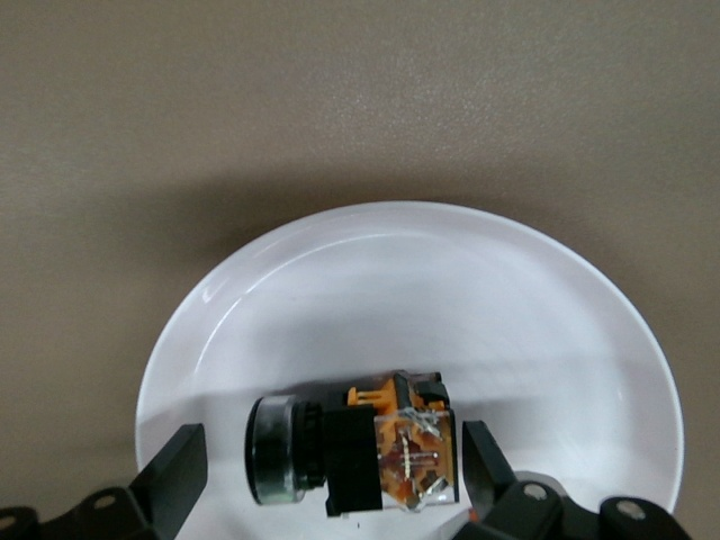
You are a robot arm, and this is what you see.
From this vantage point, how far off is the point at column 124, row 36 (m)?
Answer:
0.138 m.
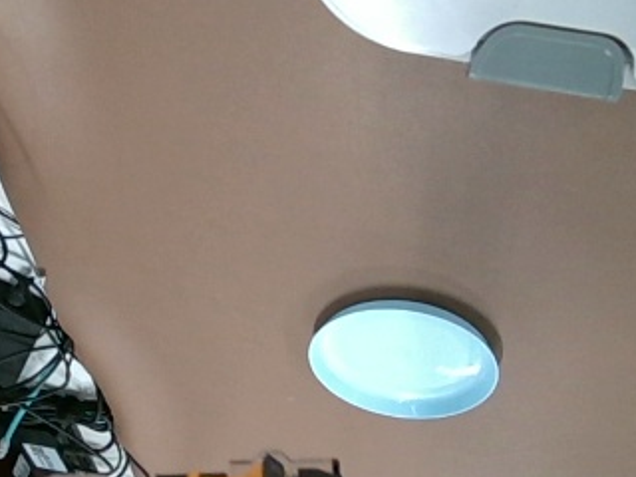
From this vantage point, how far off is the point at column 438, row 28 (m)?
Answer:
0.344 m.
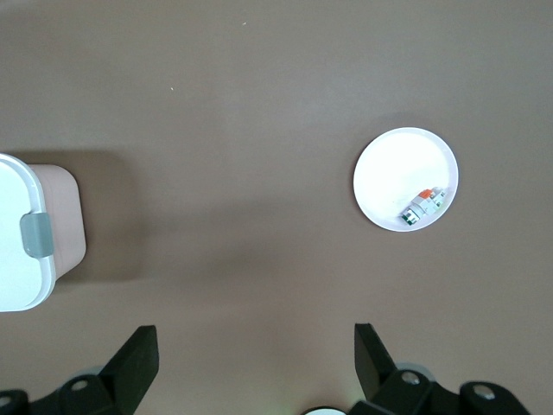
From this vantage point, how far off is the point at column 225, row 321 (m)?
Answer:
0.666 m.
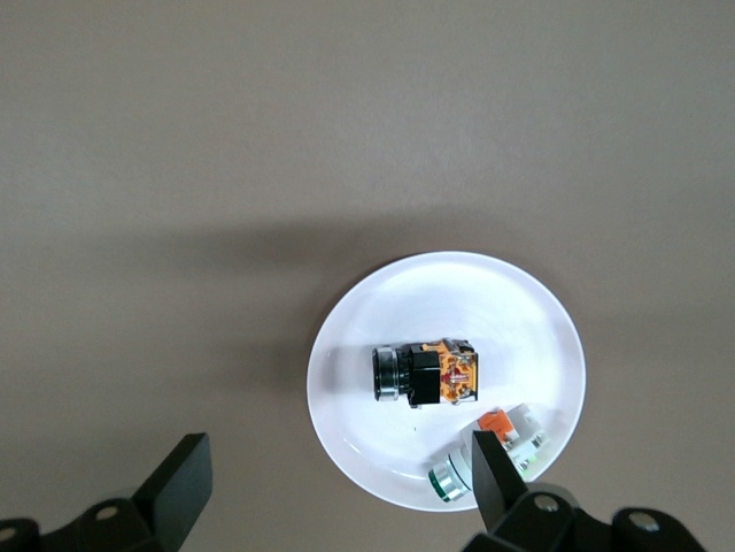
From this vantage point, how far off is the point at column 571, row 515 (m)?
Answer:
0.100 m.
